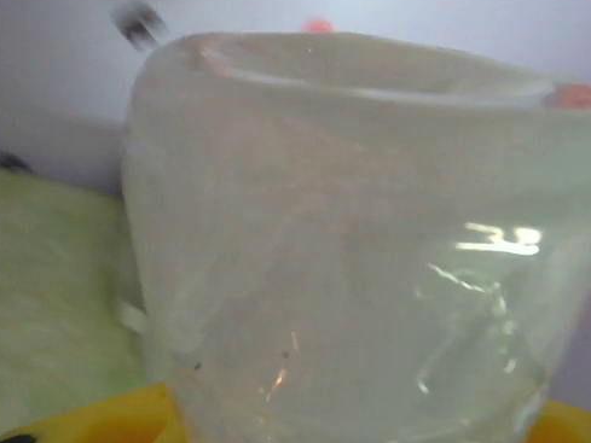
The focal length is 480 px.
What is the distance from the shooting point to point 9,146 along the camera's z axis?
0.528 meters

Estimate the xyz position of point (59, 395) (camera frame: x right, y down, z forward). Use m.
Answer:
(-0.212, 0.157, 0.439)

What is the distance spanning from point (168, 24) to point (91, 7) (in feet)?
0.216

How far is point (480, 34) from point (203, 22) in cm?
29.8

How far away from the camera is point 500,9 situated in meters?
0.487

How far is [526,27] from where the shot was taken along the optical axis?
511 millimetres

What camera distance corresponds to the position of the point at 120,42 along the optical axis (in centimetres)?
45.2

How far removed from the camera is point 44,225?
1.709 ft

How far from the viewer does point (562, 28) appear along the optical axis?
1.707 feet

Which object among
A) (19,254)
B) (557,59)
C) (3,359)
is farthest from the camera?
(557,59)

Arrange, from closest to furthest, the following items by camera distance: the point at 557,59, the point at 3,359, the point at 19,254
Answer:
the point at 3,359
the point at 19,254
the point at 557,59

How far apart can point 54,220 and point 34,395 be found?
0.188 m

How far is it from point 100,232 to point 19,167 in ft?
0.385

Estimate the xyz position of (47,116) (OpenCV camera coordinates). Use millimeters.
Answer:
(-258, -110, 505)

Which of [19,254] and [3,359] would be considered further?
[19,254]

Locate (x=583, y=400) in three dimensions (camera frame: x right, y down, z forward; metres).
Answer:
(0.463, 0.288, 0.739)

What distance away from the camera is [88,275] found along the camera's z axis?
1.696 feet

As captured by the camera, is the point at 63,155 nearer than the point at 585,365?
Yes

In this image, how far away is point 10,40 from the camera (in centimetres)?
43.4

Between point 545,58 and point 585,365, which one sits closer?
point 545,58

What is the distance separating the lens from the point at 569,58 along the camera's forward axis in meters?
0.556

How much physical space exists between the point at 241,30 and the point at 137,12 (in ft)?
0.312

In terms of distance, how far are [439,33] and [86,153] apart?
1.372 feet
